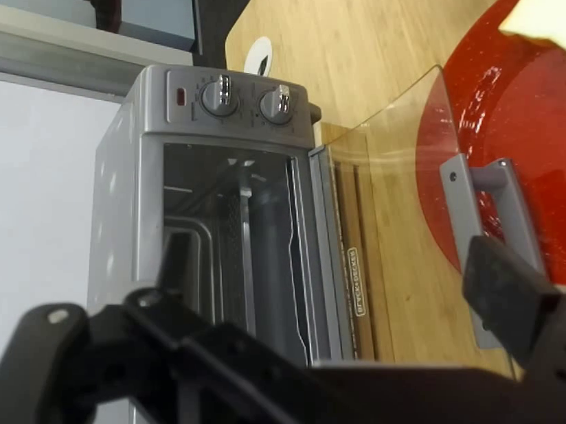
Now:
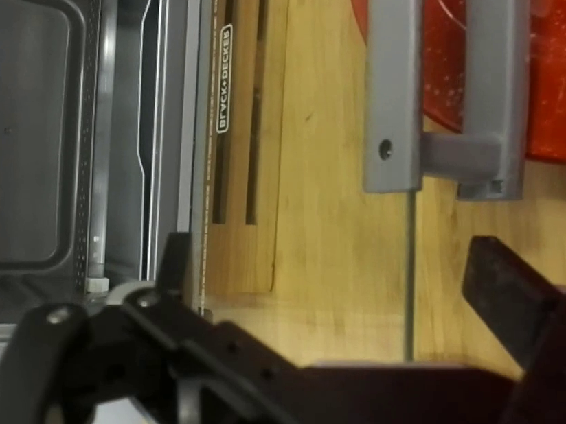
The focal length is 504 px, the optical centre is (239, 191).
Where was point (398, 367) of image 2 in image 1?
on the gripper
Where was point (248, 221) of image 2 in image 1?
hidden
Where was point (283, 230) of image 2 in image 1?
hidden
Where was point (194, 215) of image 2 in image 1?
hidden
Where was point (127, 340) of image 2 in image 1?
on the gripper
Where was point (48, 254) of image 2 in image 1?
hidden
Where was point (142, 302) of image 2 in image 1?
on the gripper
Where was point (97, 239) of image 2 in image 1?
hidden
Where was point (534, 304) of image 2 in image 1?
on the gripper
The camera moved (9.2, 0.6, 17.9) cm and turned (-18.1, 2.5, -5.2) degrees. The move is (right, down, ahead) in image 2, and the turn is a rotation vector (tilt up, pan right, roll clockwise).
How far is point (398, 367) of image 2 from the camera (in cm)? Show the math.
In image 1: it moves with the camera, so can't triangulate
Depth ≈ 9.7 cm
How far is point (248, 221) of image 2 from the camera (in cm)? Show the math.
In image 1: hidden, so can't triangulate
Depth ≈ 33.1 cm
